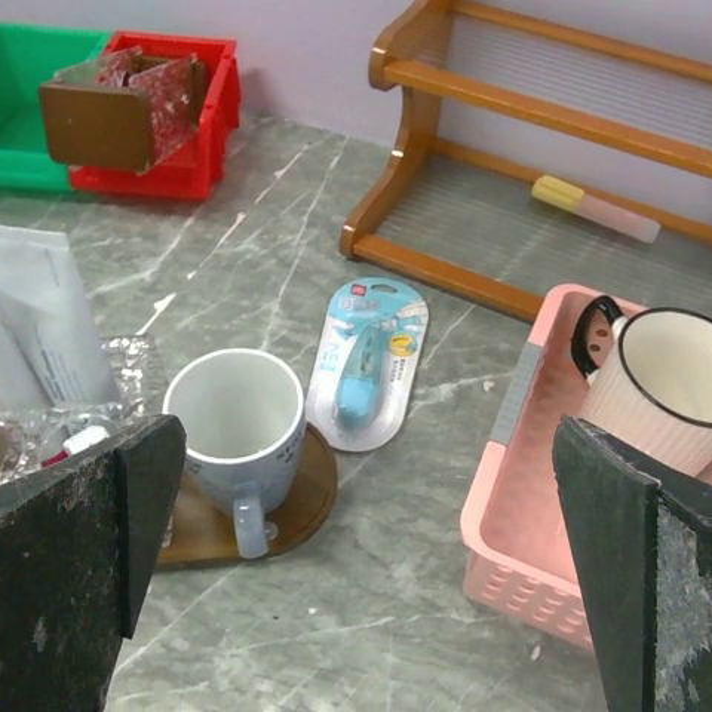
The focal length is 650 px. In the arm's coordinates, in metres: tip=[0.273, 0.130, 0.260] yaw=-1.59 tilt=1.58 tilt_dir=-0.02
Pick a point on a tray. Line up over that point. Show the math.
Tray: pixel (521, 574)
Where the gripper would land: (344, 699)
Gap right in the image ≈ 0.082 m
Gap up in the image ≈ 0.039 m
Image right, in the arm's axes = (cos(yaw), sin(yaw)) = (cos(-1.59), sin(-1.59)) = (-0.019, -1.000)
Image up, in the arm's axes = (-sin(yaw), cos(yaw)) = (1.000, -0.019)
Move = gap right * image right + gap up * image up = 0.082 * (-0.019, -1.000) + 0.039 * (1.000, -0.019) = (0.037, -0.083) m
New position = tip + move = (0.273, 0.130) + (0.037, -0.083) = (0.310, 0.047) m
Length of the move = sqrt(0.037^2 + (-0.083)^2) = 0.091 m
Lined up before moving (within 0.02 m)? 0.091 >= 0.02, so no
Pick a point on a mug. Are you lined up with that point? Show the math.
Mug: pixel (678, 384)
Where the gripper would land: (344, 699)
Gap right in the image ≈ 0.203 m
Gap up in the image ≈ 0.168 m
Image right, in the arm's axes = (cos(yaw), sin(yaw)) = (cos(-1.59), sin(-1.59)) = (-0.019, -1.000)
Image up, in the arm's axes = (-sin(yaw), cos(yaw)) = (1.000, -0.019)
Move = gap right * image right + gap up * image up = 0.203 * (-0.019, -1.000) + 0.168 * (1.000, -0.019) = (0.164, -0.206) m
New position = tip + move = (0.273, 0.130) + (0.164, -0.206) = (0.437, -0.076) m
Length of the move = sqrt(0.164^2 + (-0.206)^2) = 0.263 m
Lined up (within 0.02 m)? 0.263 >= 0.02, so no
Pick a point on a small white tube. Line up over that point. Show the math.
Small white tube: pixel (20, 255)
Where the gripper would land: (344, 699)
Gap right in the image ≈ -0.145 m
Gap up in the image ≈ 0.121 m
Image right, in the arm's axes = (cos(yaw), sin(yaw)) = (cos(-1.59), sin(-1.59)) = (-0.019, -1.000)
Image up, in the arm's axes = (-sin(yaw), cos(yaw)) = (1.000, -0.019)
Move = gap right * image right + gap up * image up = -0.145 * (-0.019, -1.000) + 0.121 * (1.000, -0.019) = (0.124, 0.143) m
New position = tip + move = (0.273, 0.130) + (0.124, 0.143) = (0.397, 0.273) m
Length of the move = sqrt(0.124^2 + 0.143^2) = 0.189 m
Lined up before moving (within 0.02 m)? 0.189 >= 0.02, so no
